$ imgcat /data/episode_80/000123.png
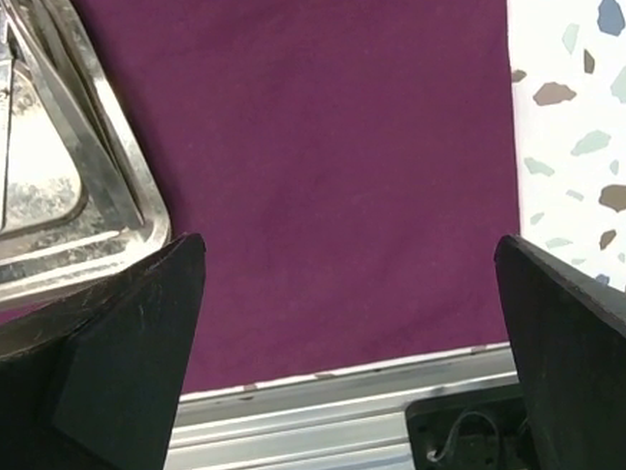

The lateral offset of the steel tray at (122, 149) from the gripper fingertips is 0.111m left.
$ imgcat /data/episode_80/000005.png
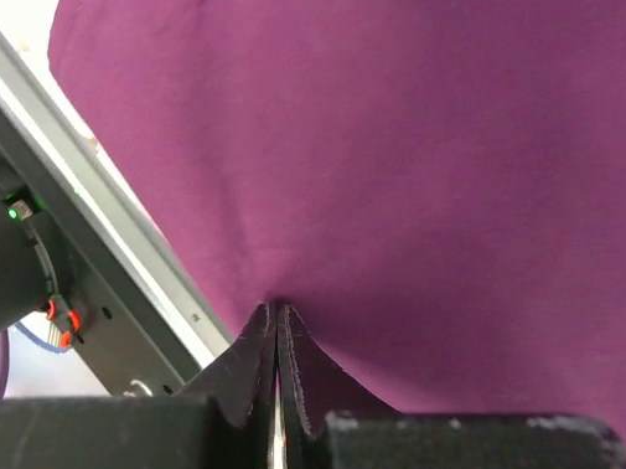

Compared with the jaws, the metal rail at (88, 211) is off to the left.
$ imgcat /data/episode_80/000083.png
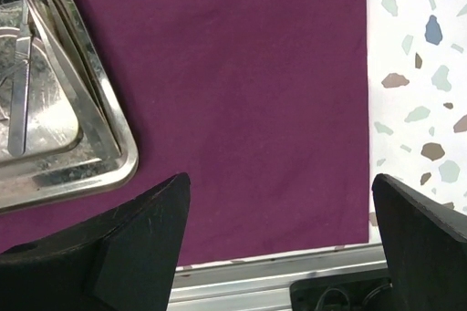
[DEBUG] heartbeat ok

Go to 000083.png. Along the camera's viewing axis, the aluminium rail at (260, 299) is 0.356m out.
